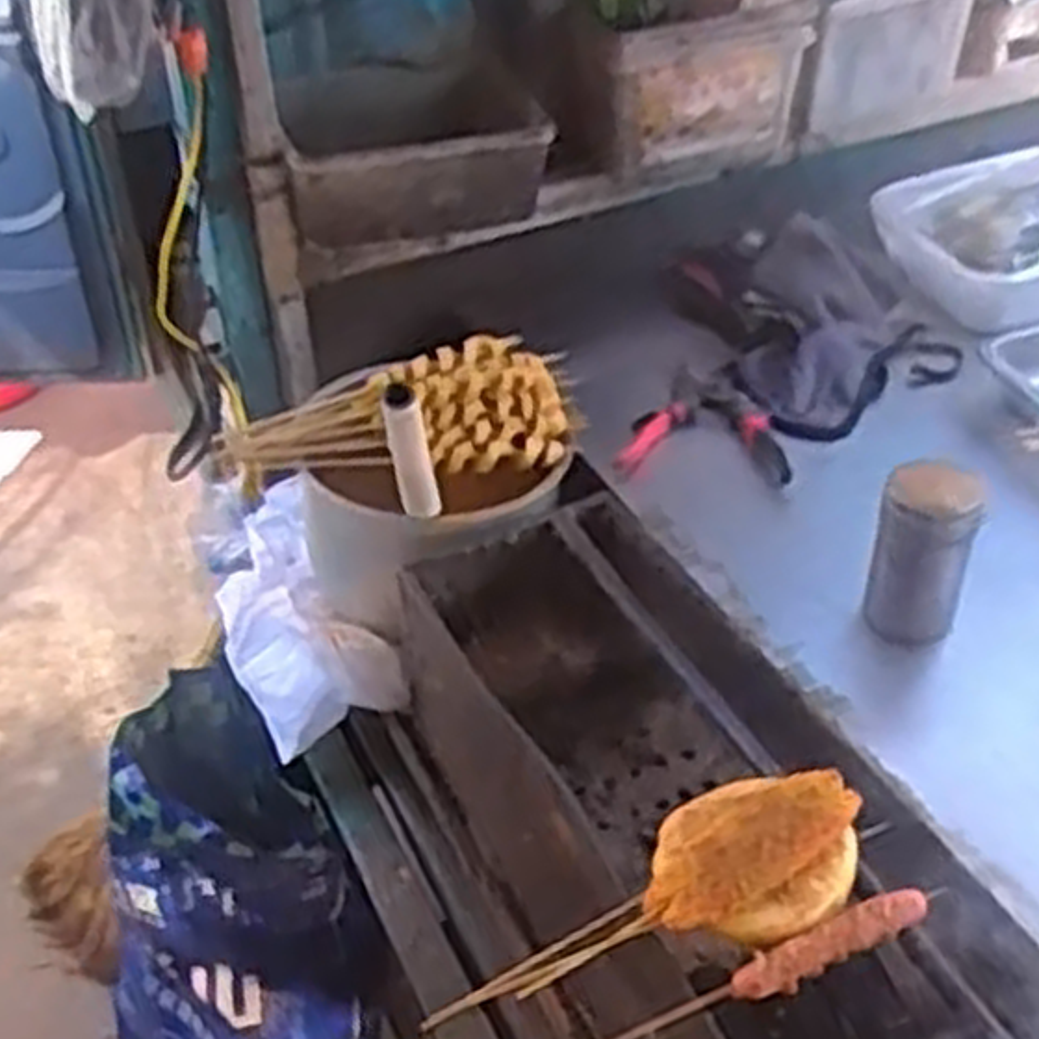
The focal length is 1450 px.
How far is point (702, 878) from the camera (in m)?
0.84
